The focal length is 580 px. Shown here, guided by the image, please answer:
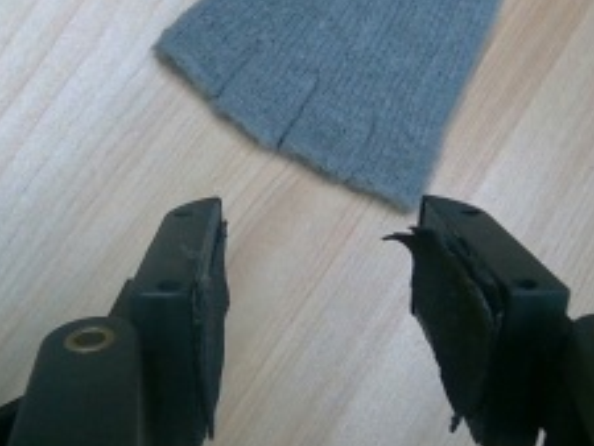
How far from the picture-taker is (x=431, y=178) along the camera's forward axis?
0.19m

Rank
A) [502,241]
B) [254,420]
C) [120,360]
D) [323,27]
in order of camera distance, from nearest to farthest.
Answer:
[120,360] → [502,241] → [254,420] → [323,27]

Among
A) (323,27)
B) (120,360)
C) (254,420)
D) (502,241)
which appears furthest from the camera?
(323,27)

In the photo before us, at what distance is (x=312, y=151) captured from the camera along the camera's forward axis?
18.2 centimetres

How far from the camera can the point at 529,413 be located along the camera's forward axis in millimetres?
81

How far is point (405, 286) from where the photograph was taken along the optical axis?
0.18 metres

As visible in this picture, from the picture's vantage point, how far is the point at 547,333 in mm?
78

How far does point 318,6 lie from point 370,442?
13.9cm

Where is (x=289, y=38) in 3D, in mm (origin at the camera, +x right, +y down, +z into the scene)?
(-3, -59, 188)

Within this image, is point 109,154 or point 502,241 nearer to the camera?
point 502,241

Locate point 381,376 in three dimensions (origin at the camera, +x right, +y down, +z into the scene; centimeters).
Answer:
(2.6, 4.7, 17.3)

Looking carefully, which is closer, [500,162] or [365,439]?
[365,439]

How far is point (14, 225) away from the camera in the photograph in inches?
6.42

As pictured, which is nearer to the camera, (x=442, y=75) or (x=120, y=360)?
(x=120, y=360)

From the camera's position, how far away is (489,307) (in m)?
0.08

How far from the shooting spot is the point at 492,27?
0.685 ft

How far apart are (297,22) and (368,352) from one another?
108 millimetres

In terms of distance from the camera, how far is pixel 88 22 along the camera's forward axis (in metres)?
0.18

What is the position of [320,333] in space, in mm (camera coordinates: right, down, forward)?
(7, 34, 172)

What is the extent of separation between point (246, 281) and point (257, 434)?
0.04m

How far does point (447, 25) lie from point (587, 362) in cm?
15.6

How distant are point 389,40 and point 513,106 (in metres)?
0.05

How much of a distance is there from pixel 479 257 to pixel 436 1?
0.14 meters
